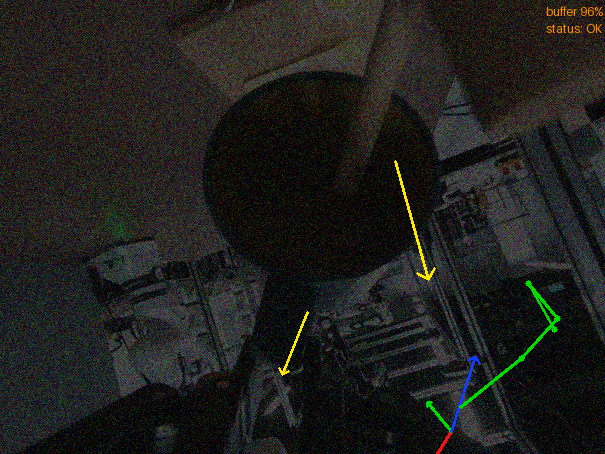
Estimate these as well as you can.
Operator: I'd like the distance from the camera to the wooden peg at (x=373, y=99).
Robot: about 10.9 cm
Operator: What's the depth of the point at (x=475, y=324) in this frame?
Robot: about 150.8 cm
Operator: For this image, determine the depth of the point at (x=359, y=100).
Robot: about 11.3 cm
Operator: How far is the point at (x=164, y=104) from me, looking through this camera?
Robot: about 51.3 cm
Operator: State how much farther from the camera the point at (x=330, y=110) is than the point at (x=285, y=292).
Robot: about 2.7 cm
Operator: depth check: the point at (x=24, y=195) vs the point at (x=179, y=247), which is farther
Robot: the point at (x=179, y=247)
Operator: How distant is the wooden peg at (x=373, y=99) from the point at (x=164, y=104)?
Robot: about 48.0 cm
